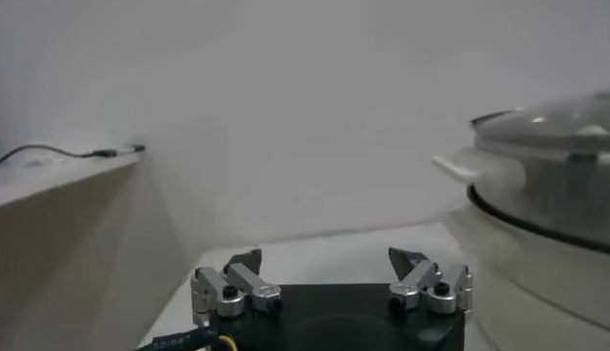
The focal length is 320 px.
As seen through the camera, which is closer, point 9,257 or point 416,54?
point 416,54

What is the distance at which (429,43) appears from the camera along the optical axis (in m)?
0.557

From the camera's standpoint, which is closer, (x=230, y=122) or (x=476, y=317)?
(x=476, y=317)

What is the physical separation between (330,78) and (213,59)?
211 mm

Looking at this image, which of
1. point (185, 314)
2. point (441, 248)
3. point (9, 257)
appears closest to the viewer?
point (185, 314)

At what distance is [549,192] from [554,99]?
48.4 cm

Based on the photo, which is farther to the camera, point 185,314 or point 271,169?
point 271,169

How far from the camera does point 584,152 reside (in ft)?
0.622

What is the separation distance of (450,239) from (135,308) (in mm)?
651

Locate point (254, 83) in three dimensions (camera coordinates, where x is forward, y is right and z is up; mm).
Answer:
(579, -91, 165)

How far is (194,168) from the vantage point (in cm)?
61.3

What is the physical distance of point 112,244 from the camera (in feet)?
2.117

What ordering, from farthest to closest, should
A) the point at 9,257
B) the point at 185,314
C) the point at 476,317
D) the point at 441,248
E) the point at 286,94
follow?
the point at 9,257 > the point at 286,94 > the point at 441,248 > the point at 185,314 > the point at 476,317

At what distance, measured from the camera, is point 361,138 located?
23.43 inches

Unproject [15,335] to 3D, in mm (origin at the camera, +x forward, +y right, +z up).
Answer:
(688, -624, -345)

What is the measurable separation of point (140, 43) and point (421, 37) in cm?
49.8

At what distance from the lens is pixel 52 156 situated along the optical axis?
0.566 m

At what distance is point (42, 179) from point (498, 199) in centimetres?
50.7

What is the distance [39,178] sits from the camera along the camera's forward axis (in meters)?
0.404

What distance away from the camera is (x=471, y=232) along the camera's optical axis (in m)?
0.274

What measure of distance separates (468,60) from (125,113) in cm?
63.4

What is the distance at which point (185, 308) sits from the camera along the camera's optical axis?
450 mm

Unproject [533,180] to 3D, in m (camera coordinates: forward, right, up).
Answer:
(0.223, 0.164, -0.004)
